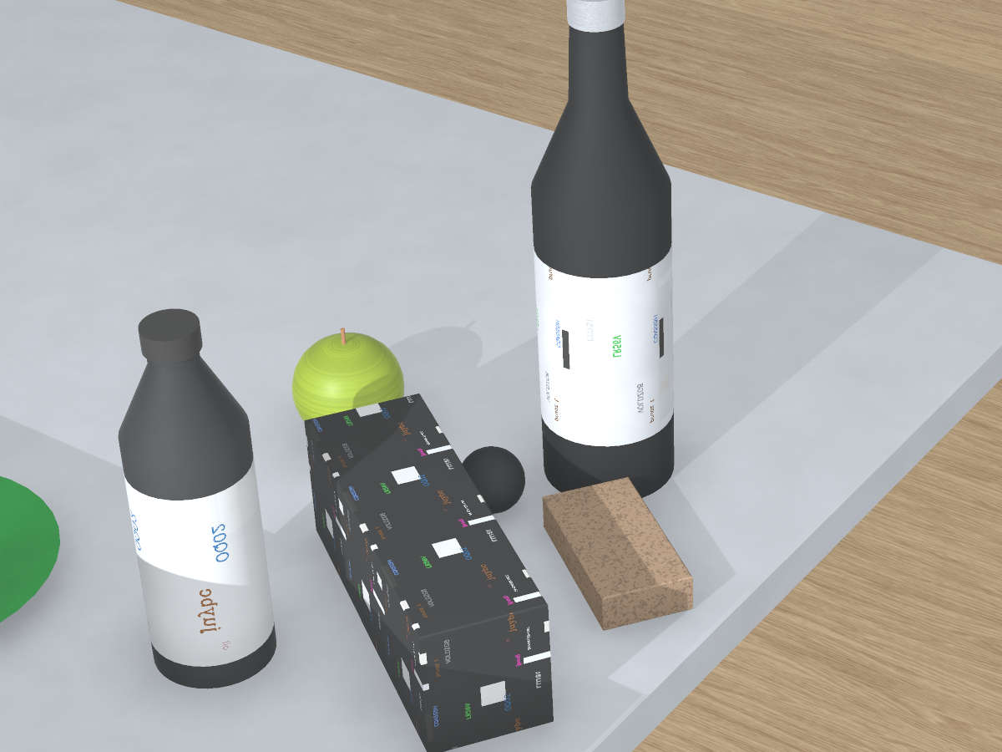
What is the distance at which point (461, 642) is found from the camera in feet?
3.956

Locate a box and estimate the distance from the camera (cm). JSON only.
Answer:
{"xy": [430, 574], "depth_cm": 123.6}

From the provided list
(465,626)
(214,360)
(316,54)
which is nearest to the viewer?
(465,626)

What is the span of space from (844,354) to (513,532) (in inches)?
10.50

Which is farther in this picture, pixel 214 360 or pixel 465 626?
pixel 214 360

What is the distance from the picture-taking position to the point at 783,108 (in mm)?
3308

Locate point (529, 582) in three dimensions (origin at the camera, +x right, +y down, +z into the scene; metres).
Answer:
(0.014, 0.103, 1.227)

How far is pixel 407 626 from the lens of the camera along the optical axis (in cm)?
121.3

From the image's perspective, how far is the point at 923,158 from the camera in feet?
10.411

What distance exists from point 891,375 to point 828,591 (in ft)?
3.168

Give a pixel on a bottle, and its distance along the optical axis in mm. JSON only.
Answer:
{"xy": [195, 513], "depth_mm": 1227}

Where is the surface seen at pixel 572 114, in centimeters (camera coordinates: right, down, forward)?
(3.8, -13.8, 130.4)

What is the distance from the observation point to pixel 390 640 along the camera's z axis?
126.4 centimetres

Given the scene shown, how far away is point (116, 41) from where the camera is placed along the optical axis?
6.410ft

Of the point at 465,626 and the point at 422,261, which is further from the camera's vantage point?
the point at 422,261

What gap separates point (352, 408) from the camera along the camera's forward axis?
143.5cm

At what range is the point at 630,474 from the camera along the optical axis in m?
1.399

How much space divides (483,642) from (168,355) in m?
0.208

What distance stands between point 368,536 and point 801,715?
110.7 centimetres
